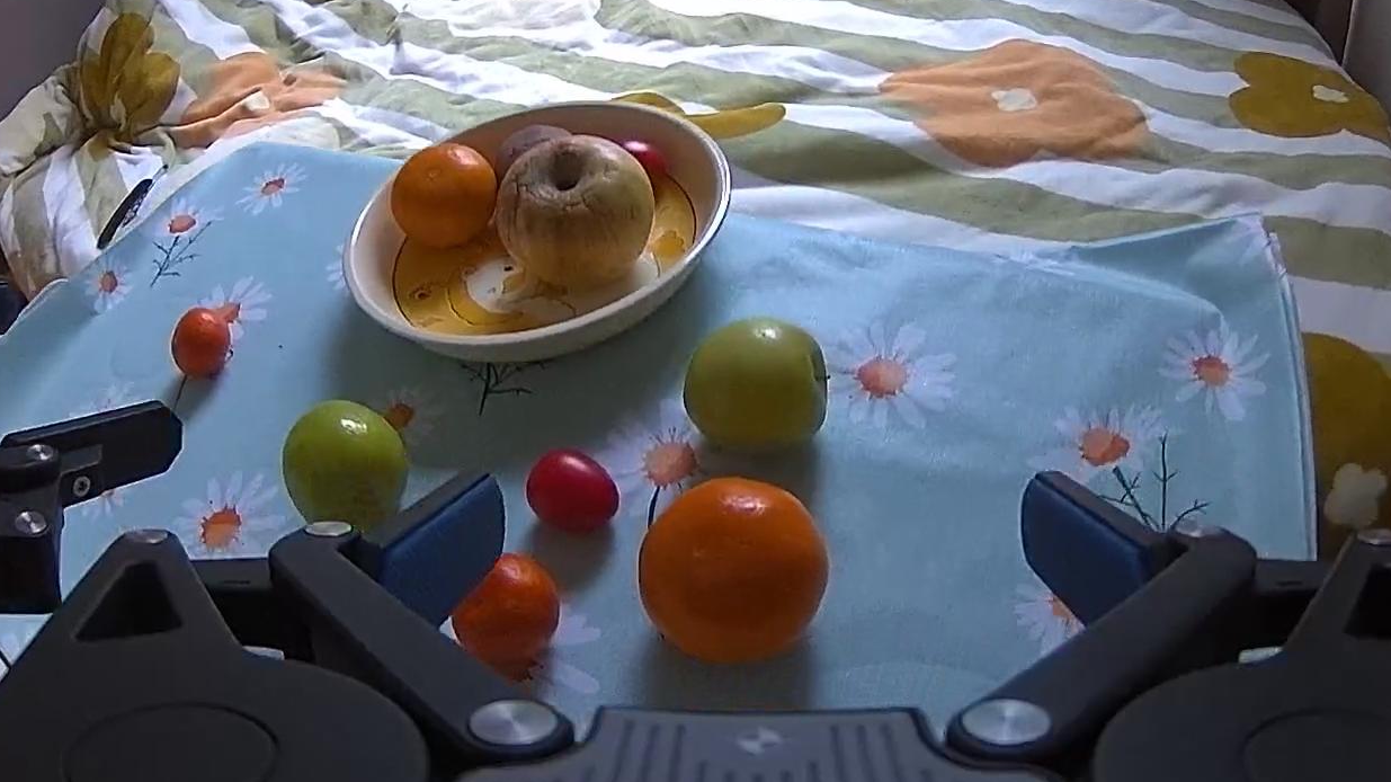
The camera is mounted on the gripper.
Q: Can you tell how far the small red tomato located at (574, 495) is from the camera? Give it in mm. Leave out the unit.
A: 297
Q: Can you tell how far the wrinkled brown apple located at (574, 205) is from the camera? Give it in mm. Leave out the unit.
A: 361
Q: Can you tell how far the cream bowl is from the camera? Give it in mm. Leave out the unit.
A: 446
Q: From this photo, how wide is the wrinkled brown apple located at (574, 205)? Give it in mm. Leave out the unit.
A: 73
